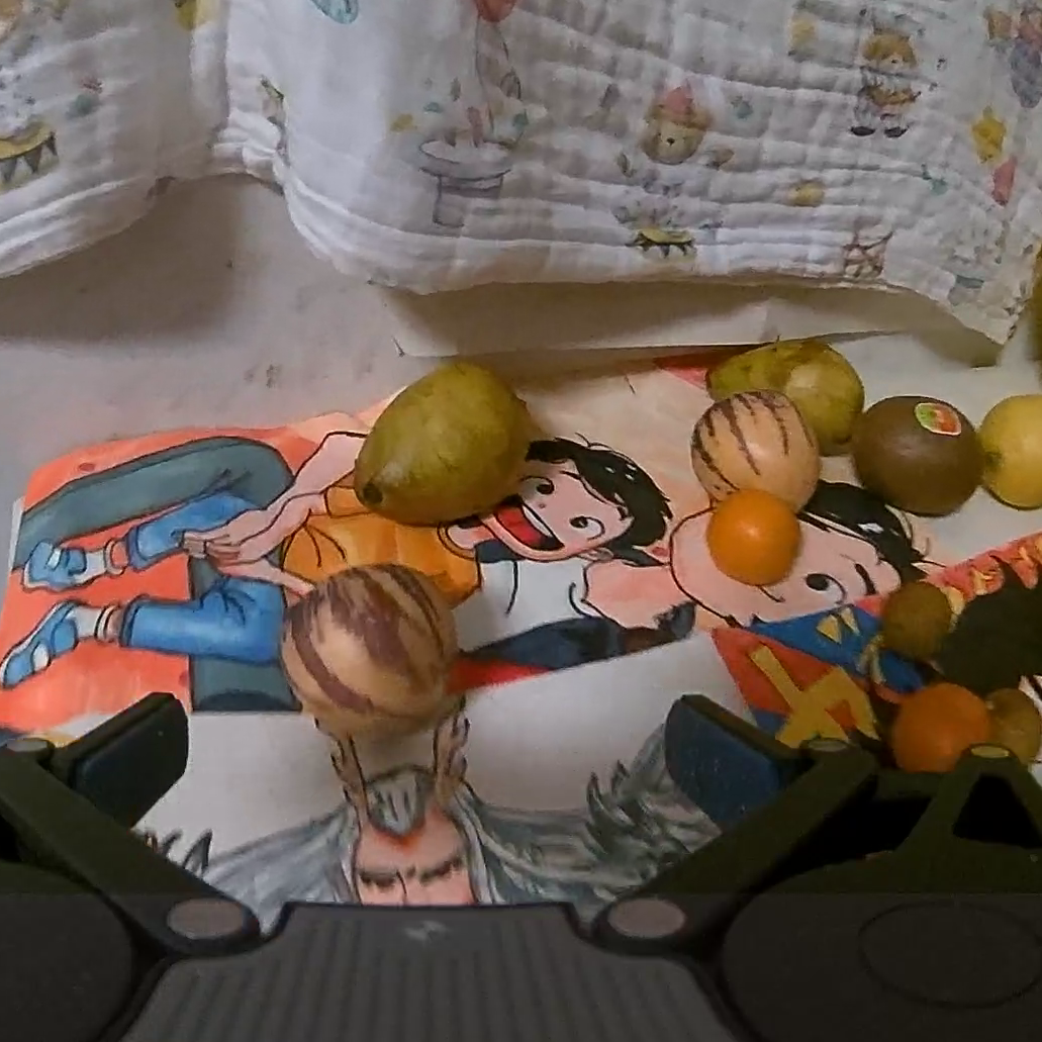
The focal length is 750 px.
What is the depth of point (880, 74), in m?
0.25
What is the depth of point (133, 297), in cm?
27.9
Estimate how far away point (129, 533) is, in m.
0.27
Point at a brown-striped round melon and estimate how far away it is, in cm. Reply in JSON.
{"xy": [371, 646], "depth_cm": 18.7}
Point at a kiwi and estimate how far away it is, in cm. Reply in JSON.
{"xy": [916, 450], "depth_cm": 26.2}
